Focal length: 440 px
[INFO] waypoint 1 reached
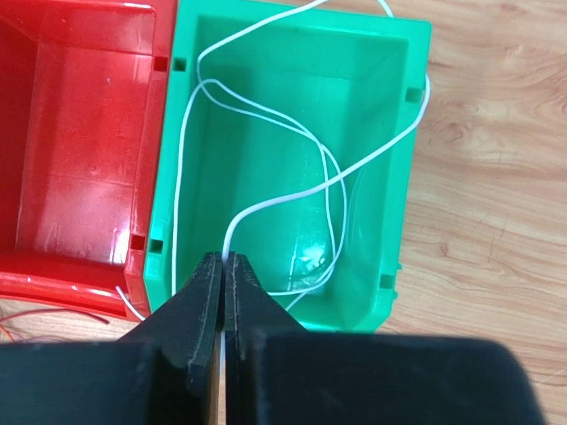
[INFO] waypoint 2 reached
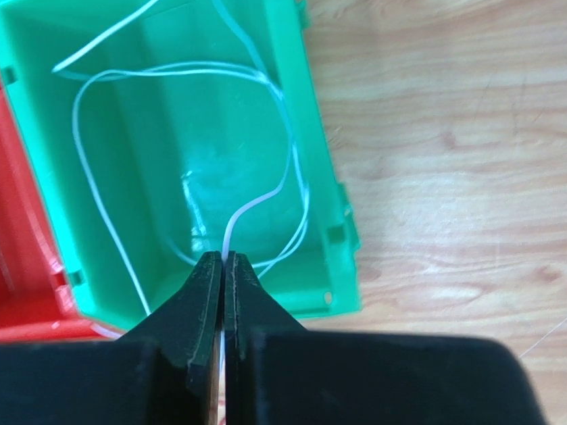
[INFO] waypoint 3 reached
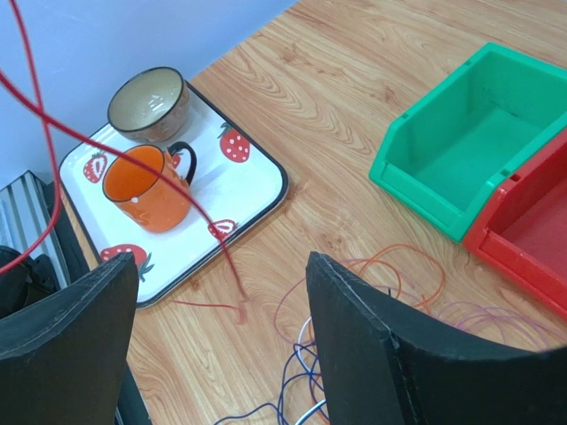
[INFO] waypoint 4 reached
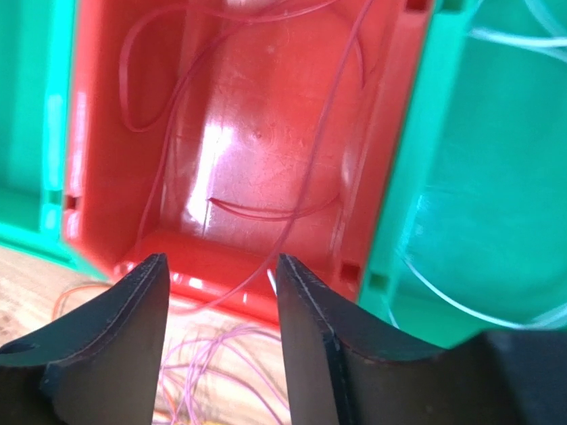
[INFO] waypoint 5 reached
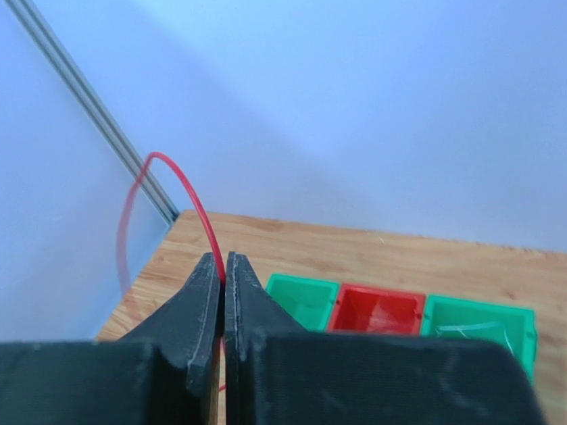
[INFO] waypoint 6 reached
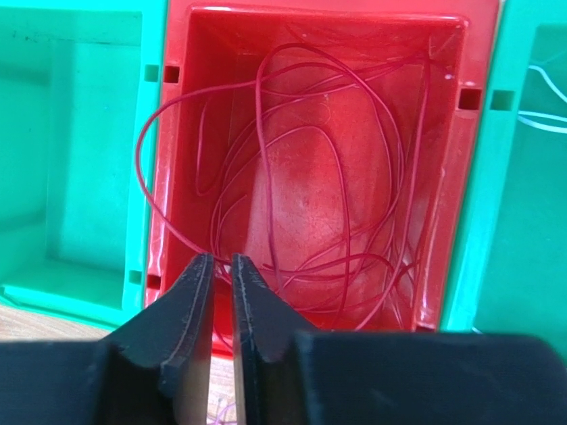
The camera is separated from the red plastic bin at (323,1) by 163 mm.
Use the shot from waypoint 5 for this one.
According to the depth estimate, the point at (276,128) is 723 mm from the camera.
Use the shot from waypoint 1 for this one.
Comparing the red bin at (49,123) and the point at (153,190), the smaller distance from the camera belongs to the point at (153,190).
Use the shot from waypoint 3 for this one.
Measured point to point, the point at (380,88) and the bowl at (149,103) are 342 mm apart.
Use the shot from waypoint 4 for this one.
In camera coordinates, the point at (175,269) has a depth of 209 mm.
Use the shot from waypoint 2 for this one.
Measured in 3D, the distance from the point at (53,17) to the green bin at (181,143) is 89 mm.
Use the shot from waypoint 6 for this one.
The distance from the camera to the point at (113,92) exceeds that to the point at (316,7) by 93 mm.
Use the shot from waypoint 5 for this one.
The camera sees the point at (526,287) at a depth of 670 mm.
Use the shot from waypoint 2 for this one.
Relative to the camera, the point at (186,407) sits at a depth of 52 mm.
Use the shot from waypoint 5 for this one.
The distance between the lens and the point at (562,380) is 576 mm.
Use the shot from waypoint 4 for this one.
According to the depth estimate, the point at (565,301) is 220 mm from the camera.
